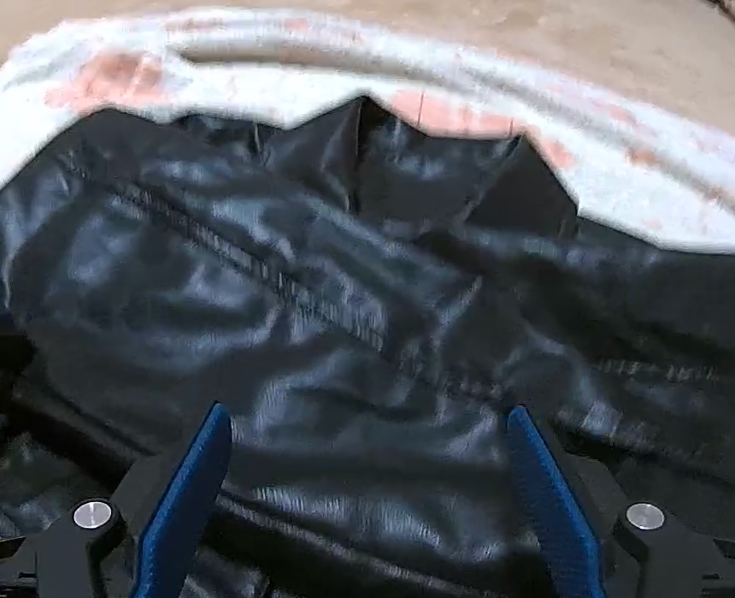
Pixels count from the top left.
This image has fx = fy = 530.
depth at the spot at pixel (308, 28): 49.0cm
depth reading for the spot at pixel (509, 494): 16.5cm
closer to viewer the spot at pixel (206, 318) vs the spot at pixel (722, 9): the spot at pixel (206, 318)
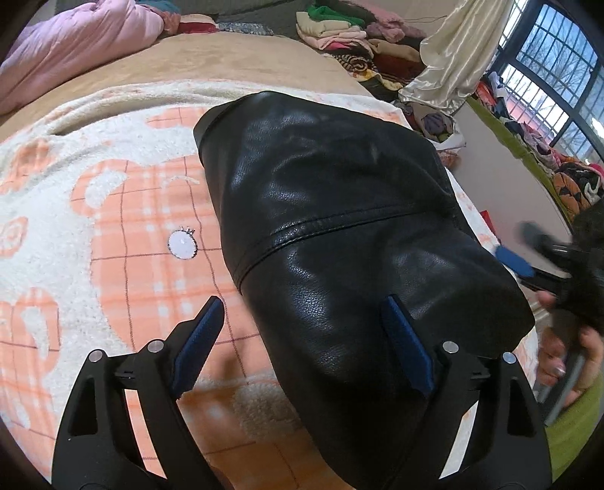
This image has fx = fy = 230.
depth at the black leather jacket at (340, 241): 11.9cm
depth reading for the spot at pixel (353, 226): 12.4cm
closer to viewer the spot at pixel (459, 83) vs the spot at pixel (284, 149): the spot at pixel (284, 149)
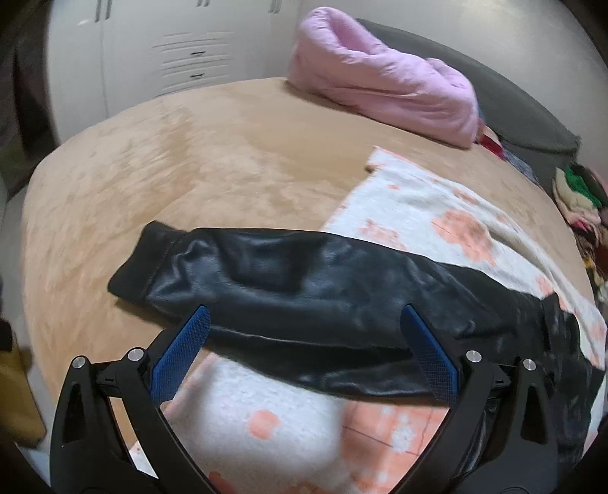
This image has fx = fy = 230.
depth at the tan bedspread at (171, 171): 32.4cm
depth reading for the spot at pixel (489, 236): 31.8cm
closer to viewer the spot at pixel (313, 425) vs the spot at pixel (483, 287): the spot at pixel (313, 425)
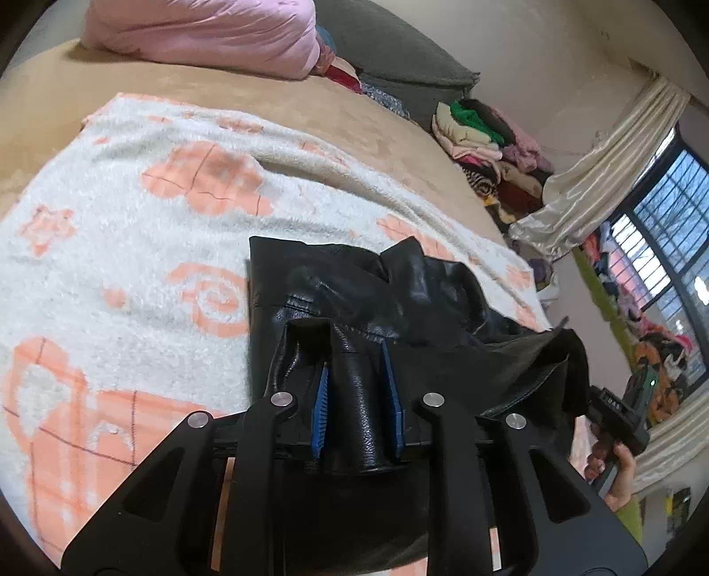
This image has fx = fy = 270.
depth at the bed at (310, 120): 52.9cm
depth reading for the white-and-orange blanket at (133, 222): 16.5cm
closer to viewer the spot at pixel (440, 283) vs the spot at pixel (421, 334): the spot at pixel (421, 334)
